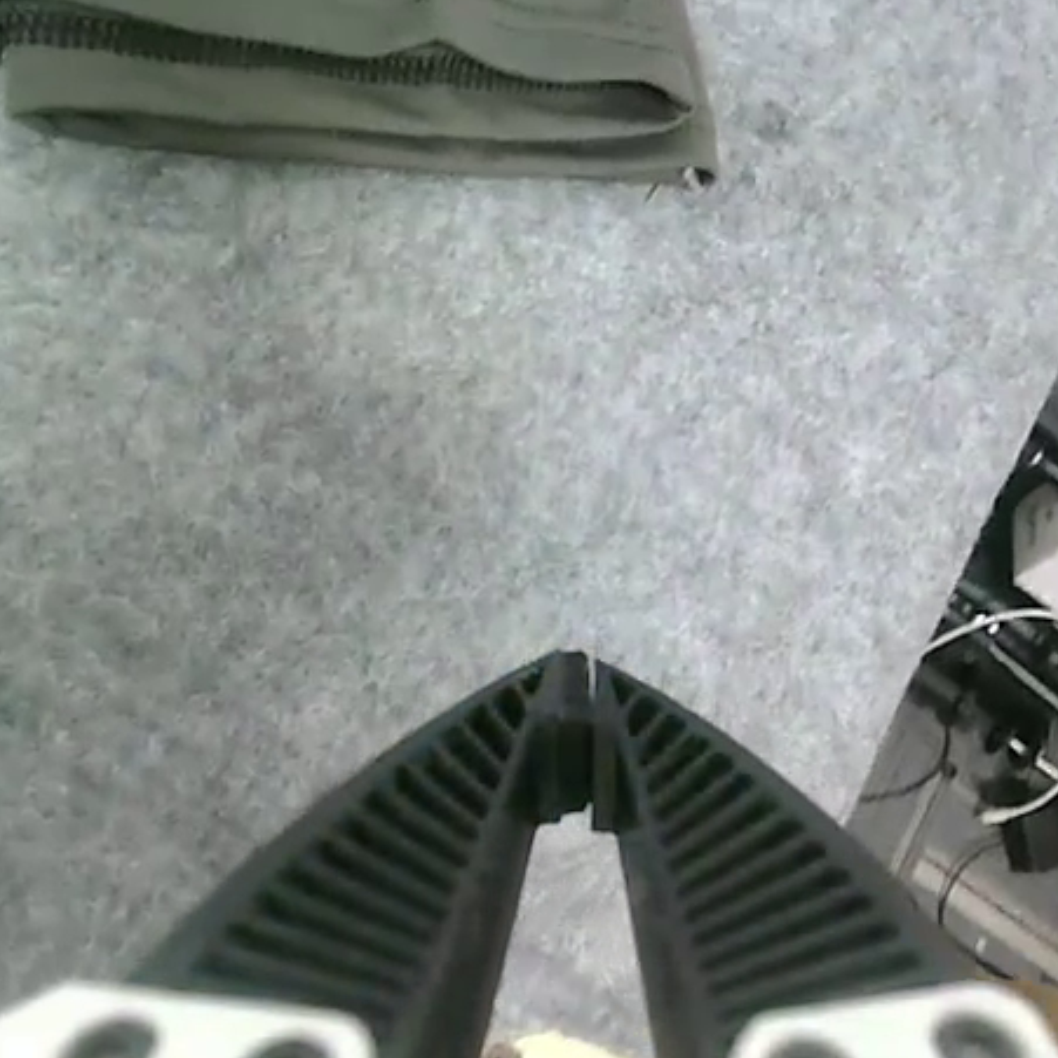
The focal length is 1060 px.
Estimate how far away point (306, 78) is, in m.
0.208
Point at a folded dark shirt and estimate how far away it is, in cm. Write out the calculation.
Location: (336, 45)
Edges: (1, 69), (700, 69)
Apparent size = 700 - 1 = 699 px
Real size ≈ 14.0 cm
Distance = focal length * real size / apparent size = 1060 * 14.0 / 699 = 21.2 cm
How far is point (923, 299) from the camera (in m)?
0.260
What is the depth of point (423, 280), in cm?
22.6
